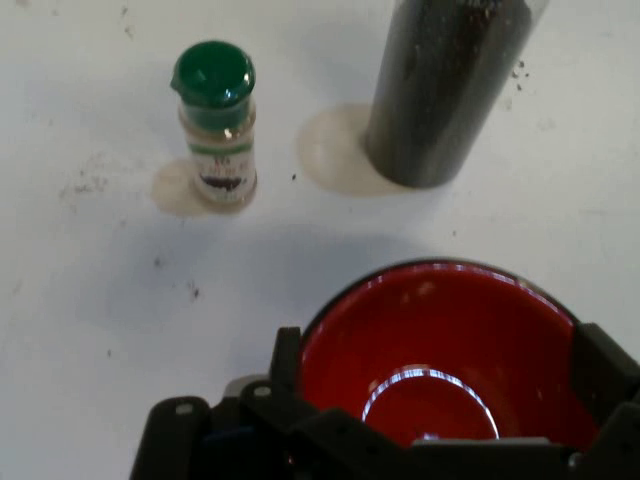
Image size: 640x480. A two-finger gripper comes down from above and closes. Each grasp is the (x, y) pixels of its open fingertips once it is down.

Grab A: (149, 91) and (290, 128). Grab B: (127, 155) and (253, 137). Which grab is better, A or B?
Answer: A

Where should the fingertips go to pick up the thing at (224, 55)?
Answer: [[157, 119], [278, 104]]

